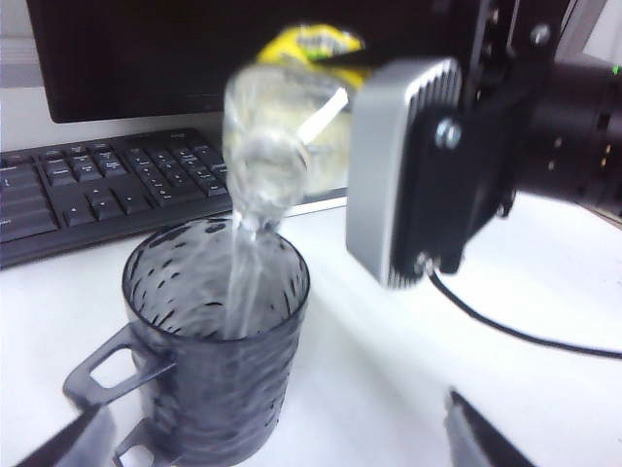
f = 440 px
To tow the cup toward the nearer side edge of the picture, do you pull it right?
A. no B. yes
A. no
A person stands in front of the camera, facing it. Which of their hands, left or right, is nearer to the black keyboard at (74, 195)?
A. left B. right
B. right
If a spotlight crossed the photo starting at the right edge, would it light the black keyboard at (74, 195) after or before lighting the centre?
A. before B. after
B. after
